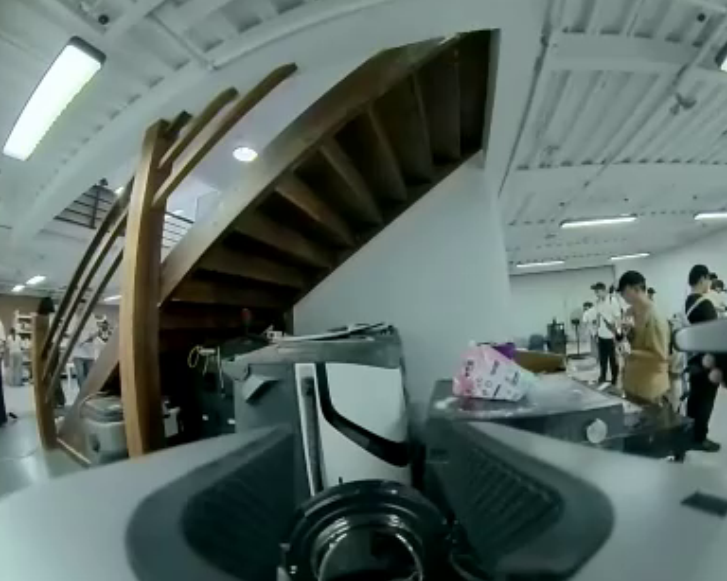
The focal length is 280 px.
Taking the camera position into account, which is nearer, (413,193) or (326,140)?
(326,140)

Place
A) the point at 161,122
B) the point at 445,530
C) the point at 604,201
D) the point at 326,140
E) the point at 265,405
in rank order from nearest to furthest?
the point at 445,530, the point at 265,405, the point at 326,140, the point at 161,122, the point at 604,201

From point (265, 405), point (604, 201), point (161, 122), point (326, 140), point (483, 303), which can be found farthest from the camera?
point (604, 201)

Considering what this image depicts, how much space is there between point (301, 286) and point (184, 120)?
1451mm

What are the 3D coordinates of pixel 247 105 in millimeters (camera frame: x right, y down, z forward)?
(-564, -889, 1172)

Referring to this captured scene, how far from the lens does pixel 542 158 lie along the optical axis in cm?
231.6

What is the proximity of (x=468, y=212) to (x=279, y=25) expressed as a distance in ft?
5.875

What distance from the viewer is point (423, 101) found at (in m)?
1.422

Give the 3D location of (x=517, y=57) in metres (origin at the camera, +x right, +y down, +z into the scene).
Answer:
(0.741, -1.129, 1.038)

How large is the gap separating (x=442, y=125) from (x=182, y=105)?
155.7cm

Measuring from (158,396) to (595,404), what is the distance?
6.014 feet

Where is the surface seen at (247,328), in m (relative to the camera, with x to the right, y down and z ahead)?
(-0.785, 0.257, 1.843)

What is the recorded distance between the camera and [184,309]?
1.659 meters

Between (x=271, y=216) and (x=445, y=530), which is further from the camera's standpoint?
(x=271, y=216)

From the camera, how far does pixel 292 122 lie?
115.3cm

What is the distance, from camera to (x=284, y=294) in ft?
7.831

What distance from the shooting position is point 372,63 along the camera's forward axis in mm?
1065

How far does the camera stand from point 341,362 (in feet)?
3.224

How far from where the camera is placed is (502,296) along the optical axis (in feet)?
6.792

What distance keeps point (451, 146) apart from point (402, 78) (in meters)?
0.988

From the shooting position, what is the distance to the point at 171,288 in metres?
1.306

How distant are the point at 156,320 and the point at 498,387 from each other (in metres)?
1.589

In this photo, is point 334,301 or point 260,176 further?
point 334,301
